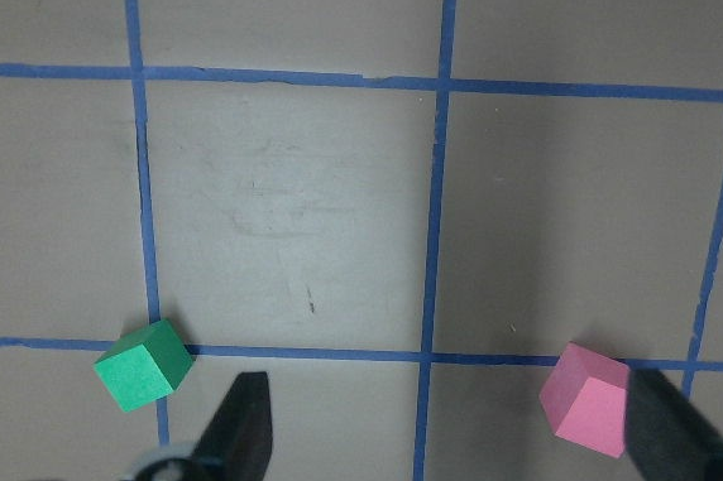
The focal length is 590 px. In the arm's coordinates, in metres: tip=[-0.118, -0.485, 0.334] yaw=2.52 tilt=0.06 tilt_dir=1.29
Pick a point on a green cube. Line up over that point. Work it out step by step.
Green cube: at (145, 365)
Spot straight below the gripper: (419, 179)
Gap right in the image ≈ -0.224 m
Gap up in the image ≈ -0.139 m
Image right, in the arm's axes = (cos(yaw), sin(yaw)) = (cos(2.52), sin(2.52)) = (-0.813, 0.582)
Image up, in the arm's axes = (-sin(yaw), cos(yaw)) = (-0.582, -0.813)
Move = gap right × image right + gap up × image up = -0.224 × (-0.813, 0.582) + (-0.139) × (-0.582, -0.813) = (0.263, -0.017) m
Goal = tip + move = (-0.118, -0.485) + (0.263, -0.017) = (0.145, -0.502) m
Distance to move = √(0.263² + (-0.017)²) = 0.264 m
Lined up before moving (within 0.02 m)? 0.264 ≥ 0.02, so no
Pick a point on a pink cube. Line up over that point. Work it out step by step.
Pink cube: at (584, 394)
Spot straight below the gripper: (419, 179)
Gap right in the image ≈ 0.127 m
Gap up in the image ≈ -0.166 m
Image right, in the arm's axes = (cos(yaw), sin(yaw)) = (cos(2.52), sin(2.52)) = (-0.813, 0.582)
Image up, in the arm's axes = (-sin(yaw), cos(yaw)) = (-0.582, -0.813)
Move = gap right × image right + gap up × image up = 0.127 × (-0.813, 0.582) + (-0.166) × (-0.582, -0.813) = (-0.007, 0.209) m
Goal = tip + move = (-0.118, -0.485) + (-0.007, 0.209) = (-0.125, -0.276) m
Distance to move = √((-0.007)² + 0.209²) = 0.209 m
Lined up before moving (within 0.02 m)? 0.209 ≥ 0.02, so no
